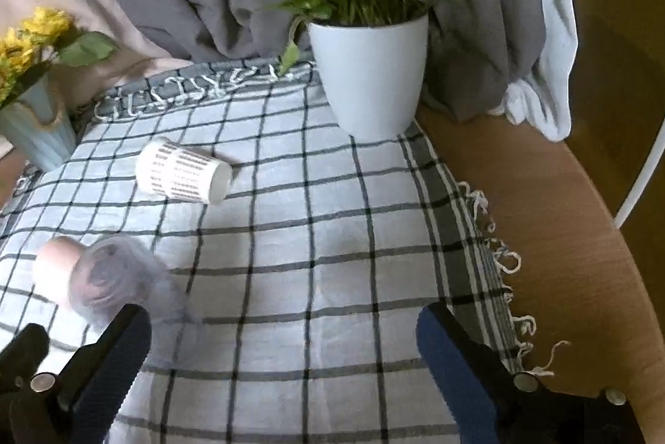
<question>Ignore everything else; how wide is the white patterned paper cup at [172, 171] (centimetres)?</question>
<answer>5.8</answer>
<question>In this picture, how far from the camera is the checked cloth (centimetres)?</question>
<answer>23.2</answer>
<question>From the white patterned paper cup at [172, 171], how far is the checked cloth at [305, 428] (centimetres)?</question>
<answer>29.0</answer>
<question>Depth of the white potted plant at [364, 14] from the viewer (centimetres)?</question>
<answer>35.0</answer>
